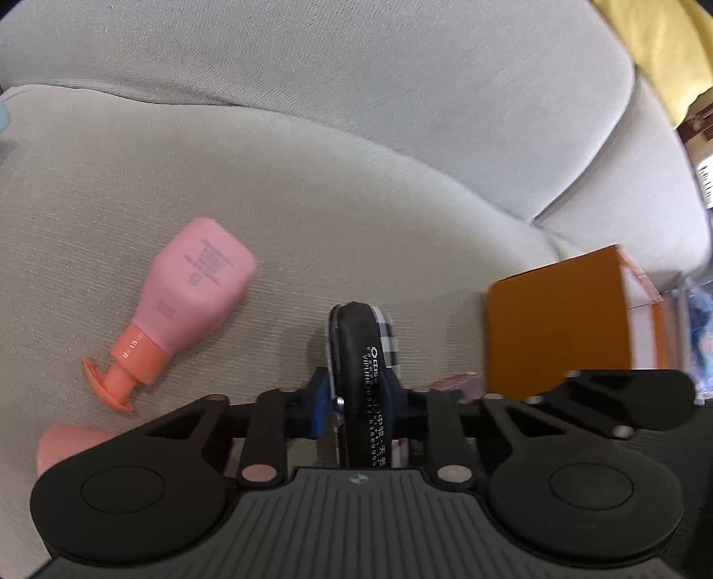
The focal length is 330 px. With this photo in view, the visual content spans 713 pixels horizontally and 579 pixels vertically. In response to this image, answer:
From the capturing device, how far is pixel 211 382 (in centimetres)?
15.9

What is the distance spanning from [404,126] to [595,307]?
0.218m

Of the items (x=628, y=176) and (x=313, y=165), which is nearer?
(x=313, y=165)

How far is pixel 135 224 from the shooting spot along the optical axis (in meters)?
0.162

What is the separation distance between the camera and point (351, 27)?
7.67 inches

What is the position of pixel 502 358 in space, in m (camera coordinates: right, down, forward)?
(0.110, 0.052, 0.235)

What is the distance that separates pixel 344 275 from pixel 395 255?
0.048 meters

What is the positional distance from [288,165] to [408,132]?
0.125m

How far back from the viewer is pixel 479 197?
1.123ft

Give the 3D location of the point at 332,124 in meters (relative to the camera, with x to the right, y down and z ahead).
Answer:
(-0.022, -0.145, 0.266)

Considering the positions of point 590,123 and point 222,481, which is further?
point 590,123

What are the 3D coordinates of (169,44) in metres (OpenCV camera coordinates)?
(-0.147, -0.191, 0.175)

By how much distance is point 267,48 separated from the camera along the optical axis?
0.200 m

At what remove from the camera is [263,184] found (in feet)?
0.688

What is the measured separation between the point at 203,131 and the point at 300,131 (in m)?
0.079

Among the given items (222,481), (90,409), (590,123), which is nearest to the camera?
(222,481)

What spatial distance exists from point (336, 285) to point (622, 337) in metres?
0.185

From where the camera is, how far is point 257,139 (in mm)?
218

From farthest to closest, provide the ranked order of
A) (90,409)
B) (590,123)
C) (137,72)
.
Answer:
(590,123), (137,72), (90,409)

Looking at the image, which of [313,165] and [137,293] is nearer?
[137,293]

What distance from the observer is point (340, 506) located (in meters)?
0.050

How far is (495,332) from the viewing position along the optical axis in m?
0.247

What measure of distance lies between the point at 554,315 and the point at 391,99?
21.6cm
